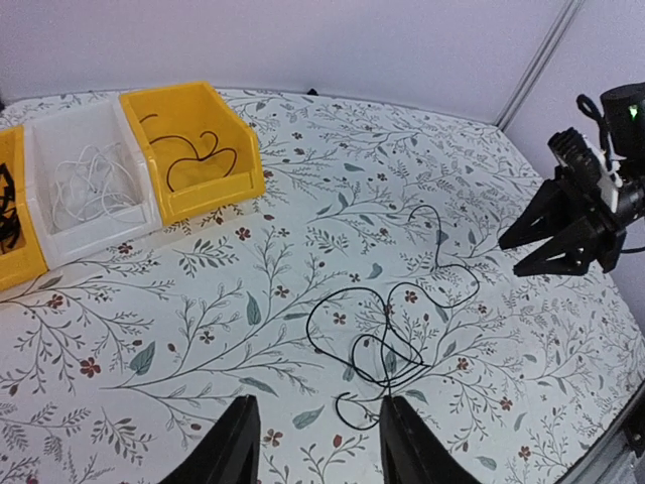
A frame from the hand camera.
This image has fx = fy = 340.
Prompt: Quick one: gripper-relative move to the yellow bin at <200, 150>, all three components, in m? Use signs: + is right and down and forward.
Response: [-0.16, -0.01, 0.37]

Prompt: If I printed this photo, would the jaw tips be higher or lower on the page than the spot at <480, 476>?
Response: higher

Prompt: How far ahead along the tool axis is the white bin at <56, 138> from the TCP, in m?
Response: 0.27

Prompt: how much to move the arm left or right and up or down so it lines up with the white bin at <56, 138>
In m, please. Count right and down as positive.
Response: [-0.31, -0.06]

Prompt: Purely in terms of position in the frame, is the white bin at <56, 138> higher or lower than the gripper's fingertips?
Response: higher

